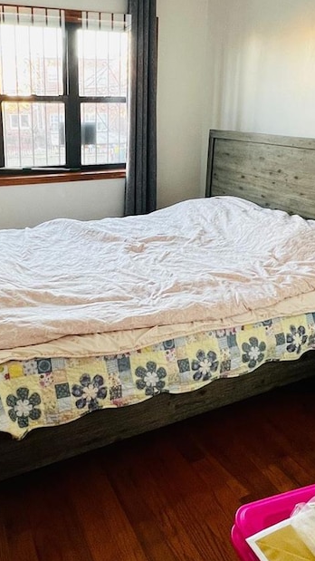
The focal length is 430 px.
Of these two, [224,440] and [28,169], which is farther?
[28,169]

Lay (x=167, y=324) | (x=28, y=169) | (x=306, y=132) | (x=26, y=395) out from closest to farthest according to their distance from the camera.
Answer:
(x=26, y=395)
(x=167, y=324)
(x=306, y=132)
(x=28, y=169)

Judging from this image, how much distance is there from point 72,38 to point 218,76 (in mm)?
1285

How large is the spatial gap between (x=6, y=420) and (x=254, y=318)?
1096 mm

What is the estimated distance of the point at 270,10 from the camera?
9.42 feet

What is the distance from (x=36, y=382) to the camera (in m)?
1.54

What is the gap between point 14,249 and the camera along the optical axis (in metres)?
2.41

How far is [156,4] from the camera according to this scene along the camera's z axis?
10.6 ft

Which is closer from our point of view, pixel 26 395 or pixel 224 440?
pixel 26 395

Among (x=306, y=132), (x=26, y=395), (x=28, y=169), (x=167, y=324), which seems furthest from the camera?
(x=28, y=169)

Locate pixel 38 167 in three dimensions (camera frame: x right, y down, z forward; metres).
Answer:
(-1.02, -0.97, 3.45)

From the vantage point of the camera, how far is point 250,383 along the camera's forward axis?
6.88ft

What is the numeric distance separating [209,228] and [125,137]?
4.37 feet

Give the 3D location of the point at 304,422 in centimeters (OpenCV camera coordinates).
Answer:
(68, 64, 222)

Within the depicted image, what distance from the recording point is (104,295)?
1914mm

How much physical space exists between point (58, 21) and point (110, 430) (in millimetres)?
2953

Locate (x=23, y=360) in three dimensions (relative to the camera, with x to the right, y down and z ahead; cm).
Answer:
(-48, 27, 153)

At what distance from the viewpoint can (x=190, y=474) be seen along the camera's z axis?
1.88 meters

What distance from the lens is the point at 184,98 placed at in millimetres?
3735

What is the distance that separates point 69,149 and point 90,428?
2504mm

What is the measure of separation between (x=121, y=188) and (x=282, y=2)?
1.90 m

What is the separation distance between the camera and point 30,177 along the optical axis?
11.0ft

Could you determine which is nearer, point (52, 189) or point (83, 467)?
point (83, 467)
